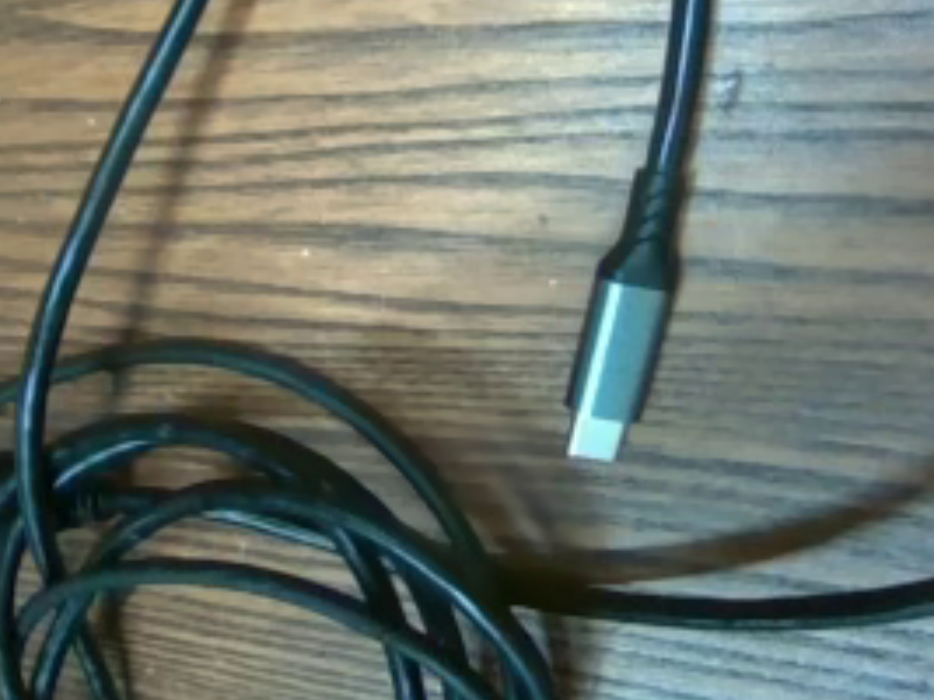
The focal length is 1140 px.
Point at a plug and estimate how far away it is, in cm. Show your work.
Position in the image: (631, 295)
Edge pixels: (591, 460), (663, 175)
Span in pixels = sqrt((663 - 591)^2 + (460 - 175)^2) = 294 px
True span: about 4.2 cm
Distance from the camera = focal length * true span / span in pixels = 1140 * 4.2 / 294 = 16.3 cm
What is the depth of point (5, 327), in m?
0.218
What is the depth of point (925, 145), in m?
0.144
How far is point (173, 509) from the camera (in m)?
0.180
